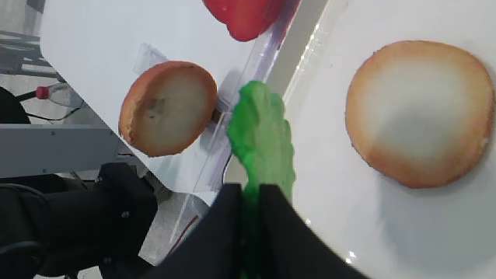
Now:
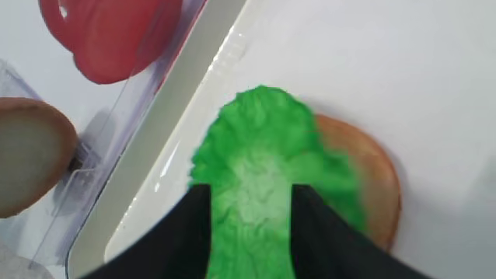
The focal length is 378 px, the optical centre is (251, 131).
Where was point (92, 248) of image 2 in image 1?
[238, 173]
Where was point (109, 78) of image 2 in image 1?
[246, 37]
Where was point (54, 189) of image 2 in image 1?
[201, 135]
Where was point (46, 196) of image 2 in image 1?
[197, 140]
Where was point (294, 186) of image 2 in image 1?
on the gripper
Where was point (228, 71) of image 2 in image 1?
[335, 20]
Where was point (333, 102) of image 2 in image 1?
[431, 28]
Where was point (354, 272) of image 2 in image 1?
on the gripper
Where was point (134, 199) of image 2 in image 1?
hidden
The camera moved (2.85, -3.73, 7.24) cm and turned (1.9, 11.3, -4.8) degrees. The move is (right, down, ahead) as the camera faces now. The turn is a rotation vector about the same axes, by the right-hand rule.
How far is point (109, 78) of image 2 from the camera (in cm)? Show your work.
Same point in image 1: (246, 37)
Lens distortion: small
With the camera's turn undone = (246, 37) rotated by (-1.9, -11.3, 4.8) degrees = (178, 45)
Disparity in x = 178 - 109 = 69 px
Pixels from centre = 178 - 251 = -73 px
Depth = (focal length * move right - pixels from centre * move ahead) / disparity = (378 * 2.85 - (-73) * 7.24) / 69 = (1077.3 - (-528.52)) / 69 = 1605.82 / 69 = 23.3 cm
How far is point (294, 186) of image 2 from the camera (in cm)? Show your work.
Same point in image 1: it moves with the camera, so can't triangulate
Estimated depth ≈ 11.8 cm
